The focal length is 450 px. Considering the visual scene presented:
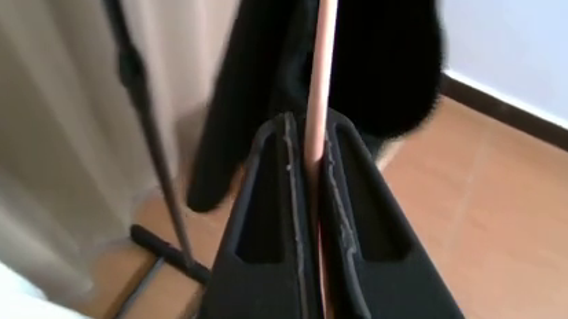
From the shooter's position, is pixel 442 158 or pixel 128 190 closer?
pixel 128 190

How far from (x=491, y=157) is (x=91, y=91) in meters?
1.271

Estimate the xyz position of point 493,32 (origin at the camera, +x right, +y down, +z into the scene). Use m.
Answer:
(0.621, -0.380, 1.346)

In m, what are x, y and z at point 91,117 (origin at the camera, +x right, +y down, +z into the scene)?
(-0.372, -0.081, 0.854)

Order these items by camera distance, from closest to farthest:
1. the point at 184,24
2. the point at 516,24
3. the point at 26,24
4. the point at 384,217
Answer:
the point at 384,217, the point at 26,24, the point at 184,24, the point at 516,24

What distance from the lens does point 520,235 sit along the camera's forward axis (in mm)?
1385

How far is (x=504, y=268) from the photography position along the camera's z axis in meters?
1.328

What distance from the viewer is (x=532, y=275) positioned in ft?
4.326

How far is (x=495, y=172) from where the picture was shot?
1495 mm

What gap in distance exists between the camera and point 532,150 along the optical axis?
5.070 feet

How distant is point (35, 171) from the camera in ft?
2.652

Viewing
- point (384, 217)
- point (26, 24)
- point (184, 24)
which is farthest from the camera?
point (184, 24)

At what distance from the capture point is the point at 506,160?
4.994 feet

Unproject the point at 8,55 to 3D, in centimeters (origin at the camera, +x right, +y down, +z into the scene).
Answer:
(-36.9, -13.9, 58.6)

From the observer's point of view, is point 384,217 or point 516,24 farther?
point 516,24

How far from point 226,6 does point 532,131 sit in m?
1.120

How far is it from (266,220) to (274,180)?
1.3 cm

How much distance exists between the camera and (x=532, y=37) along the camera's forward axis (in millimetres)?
1293

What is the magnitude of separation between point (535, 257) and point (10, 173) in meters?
1.374

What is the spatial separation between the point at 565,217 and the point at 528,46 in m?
0.545

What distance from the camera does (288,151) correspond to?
11.3cm

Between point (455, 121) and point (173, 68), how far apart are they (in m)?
1.031

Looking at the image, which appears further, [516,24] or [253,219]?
[516,24]
